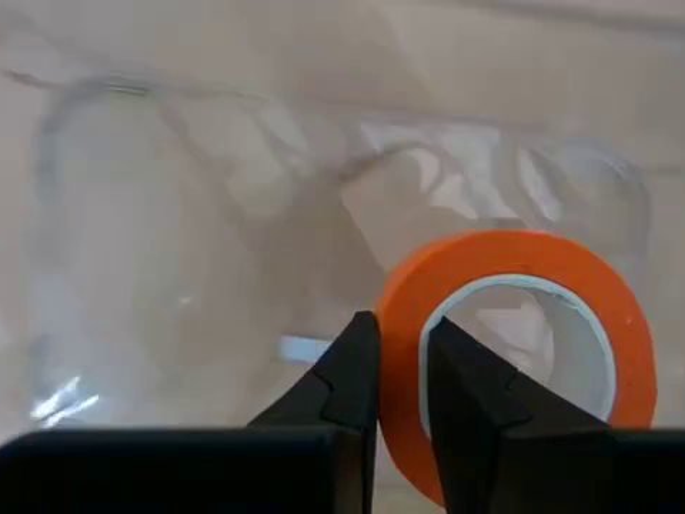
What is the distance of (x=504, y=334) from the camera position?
175mm

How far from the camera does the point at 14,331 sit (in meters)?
0.19

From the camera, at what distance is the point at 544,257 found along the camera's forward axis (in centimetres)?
9.9

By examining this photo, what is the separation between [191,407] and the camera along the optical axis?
0.615 ft

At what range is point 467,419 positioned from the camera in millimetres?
71

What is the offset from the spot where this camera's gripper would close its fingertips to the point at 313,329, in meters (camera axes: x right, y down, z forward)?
(-0.026, 0.010, 0.071)

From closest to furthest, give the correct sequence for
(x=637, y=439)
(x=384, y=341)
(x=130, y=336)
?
(x=637, y=439)
(x=384, y=341)
(x=130, y=336)

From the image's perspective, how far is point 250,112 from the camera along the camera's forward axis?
170 mm

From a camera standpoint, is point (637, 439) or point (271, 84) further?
point (271, 84)

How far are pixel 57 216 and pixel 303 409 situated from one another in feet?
0.53

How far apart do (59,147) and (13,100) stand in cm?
2.4

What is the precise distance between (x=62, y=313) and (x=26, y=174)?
0.180 ft

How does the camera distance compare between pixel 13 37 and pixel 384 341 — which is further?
pixel 13 37

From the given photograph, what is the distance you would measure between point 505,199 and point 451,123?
34 millimetres

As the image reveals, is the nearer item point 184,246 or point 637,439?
point 637,439

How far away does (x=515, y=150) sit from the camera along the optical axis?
0.17 m

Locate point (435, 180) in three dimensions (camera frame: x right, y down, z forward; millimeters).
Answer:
(34, -28, 169)

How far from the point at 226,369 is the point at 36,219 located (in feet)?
0.31

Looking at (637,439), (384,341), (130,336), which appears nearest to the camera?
(637,439)

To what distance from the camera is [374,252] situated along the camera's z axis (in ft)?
0.57

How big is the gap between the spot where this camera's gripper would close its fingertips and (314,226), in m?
0.08

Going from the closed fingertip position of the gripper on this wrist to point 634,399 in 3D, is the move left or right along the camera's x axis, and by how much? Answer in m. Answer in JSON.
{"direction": "right", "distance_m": 0.050}

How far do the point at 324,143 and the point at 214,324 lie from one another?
0.08 meters

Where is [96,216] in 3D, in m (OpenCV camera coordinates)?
(-0.094, -0.016, 0.180)

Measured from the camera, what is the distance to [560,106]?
162 mm

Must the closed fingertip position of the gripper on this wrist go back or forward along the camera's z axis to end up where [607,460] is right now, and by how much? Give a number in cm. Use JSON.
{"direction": "back", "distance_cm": 7.1}

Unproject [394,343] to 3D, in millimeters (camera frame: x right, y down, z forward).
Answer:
(11, 18, 96)
